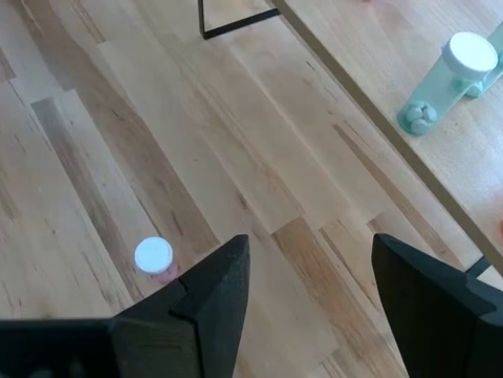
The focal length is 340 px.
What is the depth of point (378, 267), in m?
0.100
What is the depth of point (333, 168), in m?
0.373
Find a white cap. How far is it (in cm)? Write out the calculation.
Pixel: (469, 54)
Edges: (451, 37), (487, 73)
Apparent size = sqrt((487 - 451)**2 + (73 - 37)**2) = 51 px
Actual size ~ 2.5 cm
Distance from the camera = focal length * actual size / apparent size = 340 * 2.5 / 51 = 16.7 cm
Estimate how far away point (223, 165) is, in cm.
35.2
